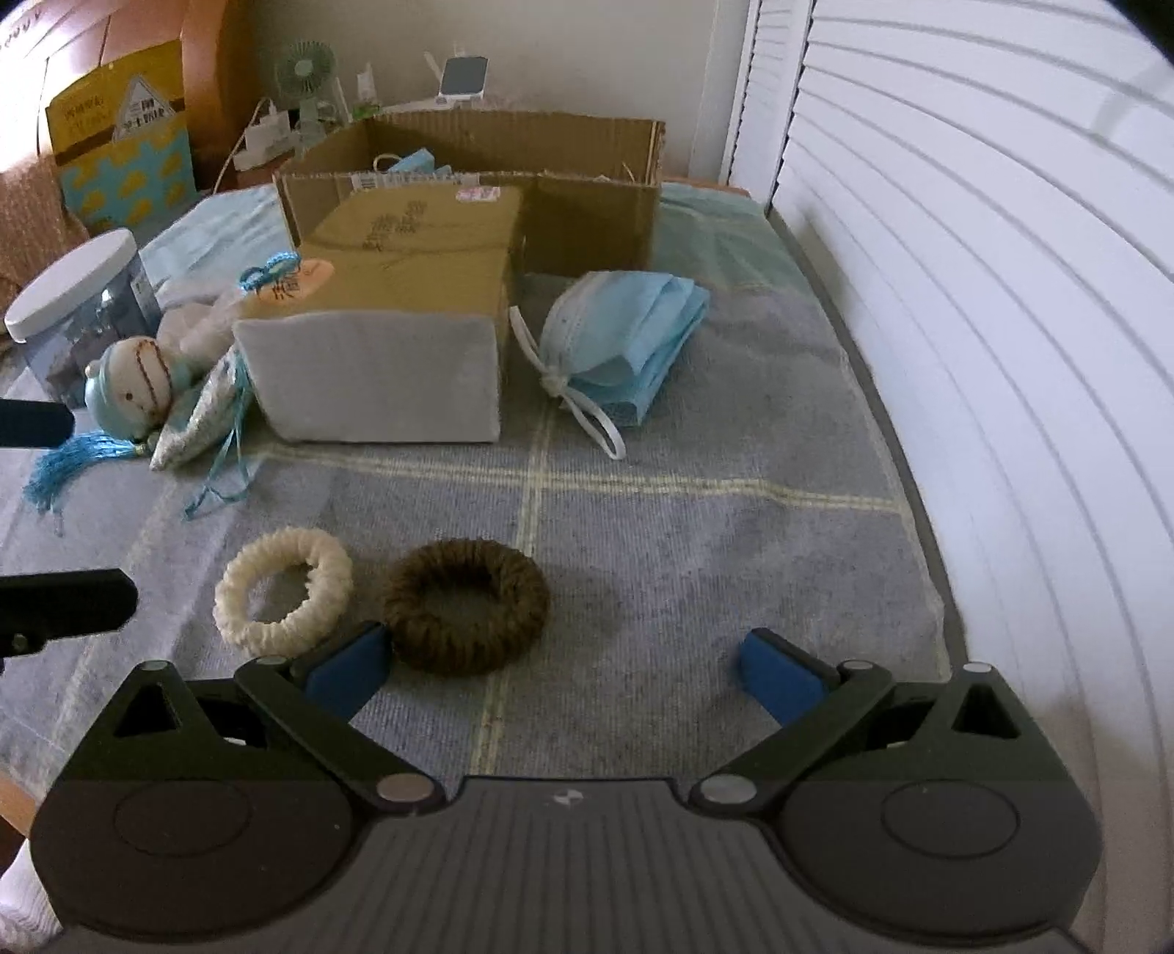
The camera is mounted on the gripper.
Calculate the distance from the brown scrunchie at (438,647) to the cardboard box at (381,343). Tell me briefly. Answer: Estimated: 9.9 centimetres.
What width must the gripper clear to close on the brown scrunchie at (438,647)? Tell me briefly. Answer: roughly 4.6 centimetres
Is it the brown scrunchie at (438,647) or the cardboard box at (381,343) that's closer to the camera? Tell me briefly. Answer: The brown scrunchie is nearer the lens.
